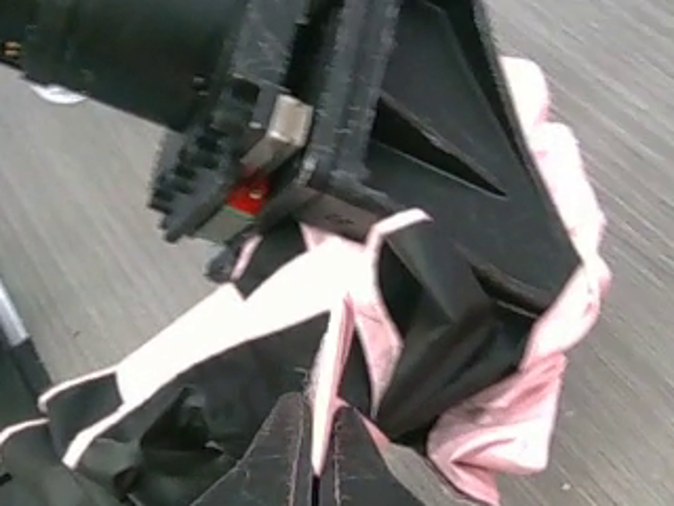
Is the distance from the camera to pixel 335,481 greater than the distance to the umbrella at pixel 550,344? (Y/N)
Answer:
N.
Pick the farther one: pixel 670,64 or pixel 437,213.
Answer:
pixel 670,64
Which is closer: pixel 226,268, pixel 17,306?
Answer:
pixel 226,268
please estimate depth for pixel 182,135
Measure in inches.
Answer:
7.9
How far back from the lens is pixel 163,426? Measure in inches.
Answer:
7.1
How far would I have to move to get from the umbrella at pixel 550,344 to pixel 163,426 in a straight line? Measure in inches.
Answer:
3.6
